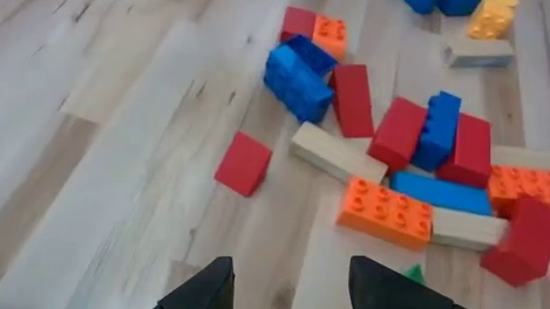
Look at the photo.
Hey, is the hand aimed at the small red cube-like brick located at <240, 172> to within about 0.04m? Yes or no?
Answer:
Yes.
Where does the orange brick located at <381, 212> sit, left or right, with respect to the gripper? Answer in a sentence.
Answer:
Aligning the TCP with the orange brick located at <381, 212> requires a shift to the right.
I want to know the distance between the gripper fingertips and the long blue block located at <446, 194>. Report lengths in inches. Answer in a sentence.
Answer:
The gap between the jaw tips and the long blue block located at <446, 194> is about 9.0in.
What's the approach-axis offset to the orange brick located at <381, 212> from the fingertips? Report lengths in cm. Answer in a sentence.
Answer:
Projected onto the approach axis, the distance from the fingertips to the orange brick located at <381, 212> comes to 15.4cm.
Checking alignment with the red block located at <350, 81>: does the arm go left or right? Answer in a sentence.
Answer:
To reach the red block located at <350, 81>, the hand has to go right.
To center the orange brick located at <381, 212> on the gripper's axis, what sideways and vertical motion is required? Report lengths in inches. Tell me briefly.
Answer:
The gripper should go 3.1in right and 1.5in down.
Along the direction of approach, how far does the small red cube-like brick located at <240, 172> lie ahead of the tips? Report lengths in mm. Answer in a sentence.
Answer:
The forward offset of the small red cube-like brick located at <240, 172> from the gripper's fingertips along the approach axis is 177mm.
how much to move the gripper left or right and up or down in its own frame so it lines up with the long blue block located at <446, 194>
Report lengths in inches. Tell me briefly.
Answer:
It's 5.4in right and 1.3in down in the gripper's frame.
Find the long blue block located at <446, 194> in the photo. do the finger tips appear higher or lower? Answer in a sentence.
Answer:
In the photo, the finger tips appear lower than the long blue block located at <446, 194>.
